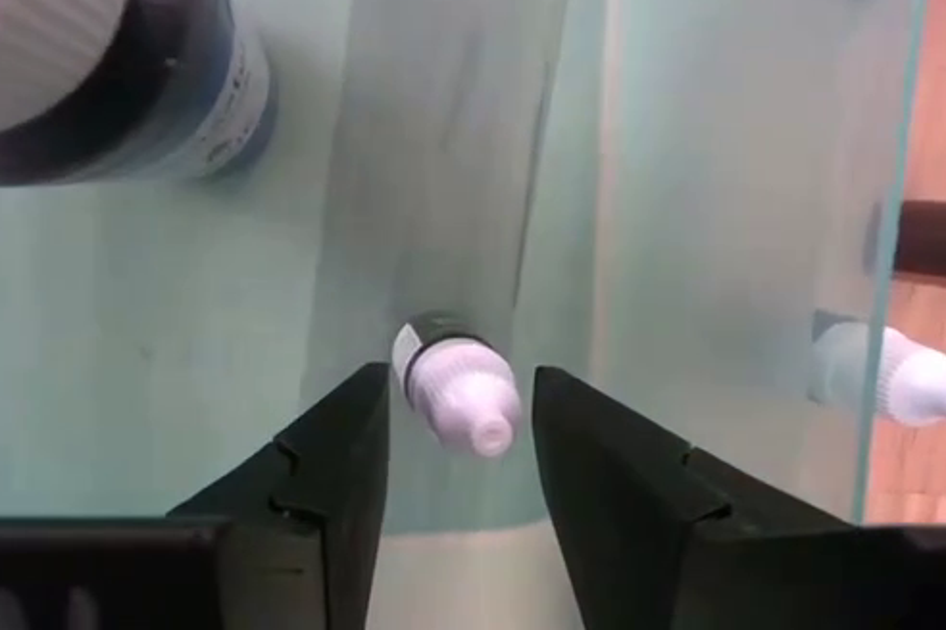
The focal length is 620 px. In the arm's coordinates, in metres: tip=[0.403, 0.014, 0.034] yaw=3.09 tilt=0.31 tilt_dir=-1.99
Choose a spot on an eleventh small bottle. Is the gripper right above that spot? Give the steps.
Eleventh small bottle: at (450, 379)
Where the gripper would land: (474, 398)
Gap right in the image ~ -0.006 m
Gap up in the image ~ 0.006 m
Image right, in the arm's axes = (cos(yaw), sin(yaw)) = (cos(3.09), sin(3.09)) = (-0.999, 0.052)
Image up, in the arm's axes = (-sin(yaw), cos(yaw)) = (-0.052, -0.999)
Move = gap right * image right + gap up * image up = -0.006 * (-0.999, 0.052) + 0.006 * (-0.052, -0.999) = (0.006, -0.006) m
New position = tip + move = (0.403, 0.014) + (0.006, -0.006) = (0.409, 0.008) m
Length of the move = sqrt(0.006**2 + (-0.006)**2) = 0.008 m
Lined up (within 0.02 m)? 0.008 < 0.02, so yes
